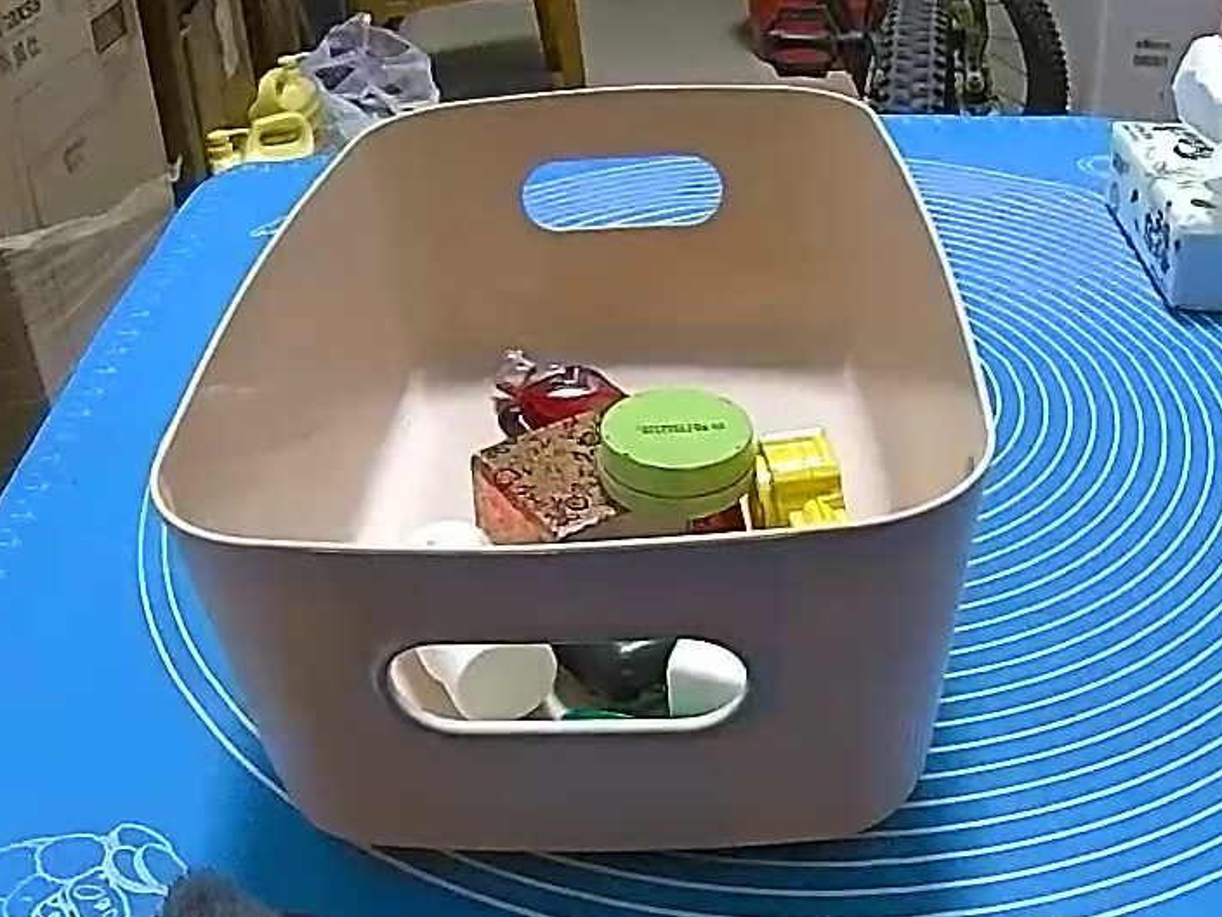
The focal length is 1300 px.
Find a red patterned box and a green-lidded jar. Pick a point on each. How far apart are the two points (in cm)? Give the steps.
Red patterned box: pixel (535, 490), depth ~ 41.3 cm
Green-lidded jar: pixel (674, 450), depth ~ 39.5 cm
Difference across the image ~ 4.6 cm
Depth difference = 41.3 - 39.5 = 1.8 cm
Distance = sqrt(difference across the image**2 + depth difference**2) = sqrt(4.6**2 + 1.8**2) = 4.9 cm
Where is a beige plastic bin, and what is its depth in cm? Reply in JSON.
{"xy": [584, 742], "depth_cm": 30.9}
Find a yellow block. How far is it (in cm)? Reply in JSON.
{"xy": [801, 481], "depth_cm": 40.4}
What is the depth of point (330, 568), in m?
0.269
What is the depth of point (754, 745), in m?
0.309
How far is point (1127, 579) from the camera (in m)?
0.434
